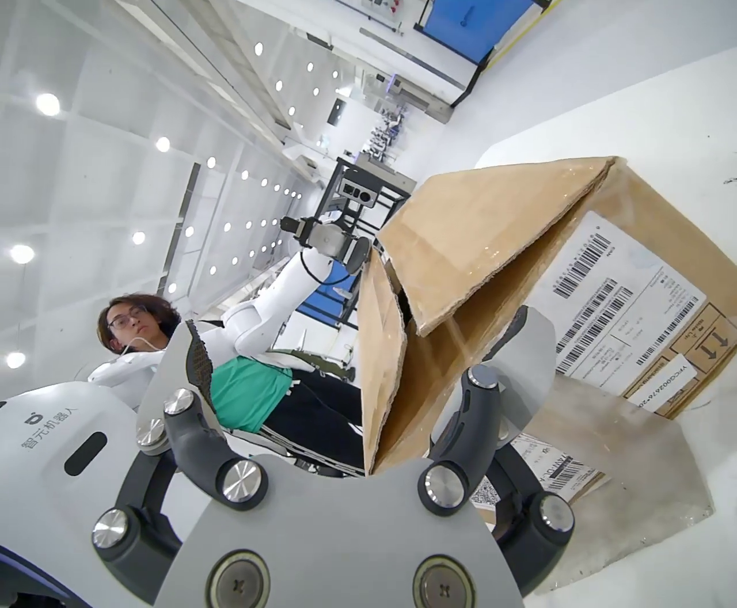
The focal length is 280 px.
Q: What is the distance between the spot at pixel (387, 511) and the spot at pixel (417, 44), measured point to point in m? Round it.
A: 5.0
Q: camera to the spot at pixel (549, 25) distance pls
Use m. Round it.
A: 2.1
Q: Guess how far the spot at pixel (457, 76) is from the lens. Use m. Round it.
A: 3.7
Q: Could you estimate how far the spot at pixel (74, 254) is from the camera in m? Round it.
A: 3.0
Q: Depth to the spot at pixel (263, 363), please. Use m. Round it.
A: 1.0
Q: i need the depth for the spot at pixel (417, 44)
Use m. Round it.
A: 3.6
